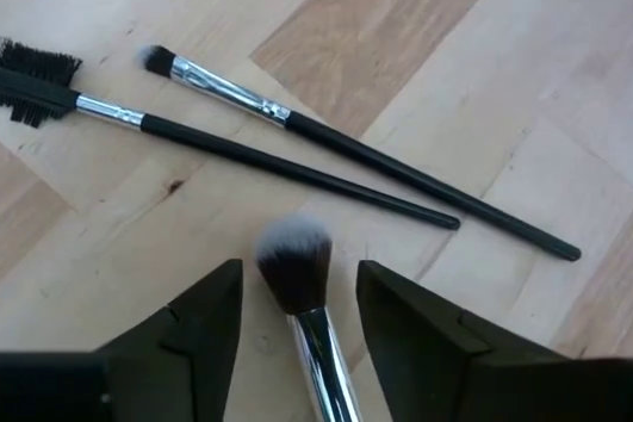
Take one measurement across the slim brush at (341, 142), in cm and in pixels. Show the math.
Actual size: about 15.8 cm
Edges: (140, 51), (579, 250)
Size in the image = sqrt((579 - 140)^2 + (250 - 51)^2) = 482 px
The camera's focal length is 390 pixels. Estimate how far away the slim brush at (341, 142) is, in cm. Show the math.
Depth = focal length * actual size / size in the image = 390 * 15.8 / 482 = 12.8 cm
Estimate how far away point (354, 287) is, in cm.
11.8
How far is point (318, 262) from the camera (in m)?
0.103
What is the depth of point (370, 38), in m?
0.134
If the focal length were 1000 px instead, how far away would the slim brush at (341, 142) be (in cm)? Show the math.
Depth = focal length * actual size / size in the image = 1000 * 15.8 / 482 = 32.8 cm
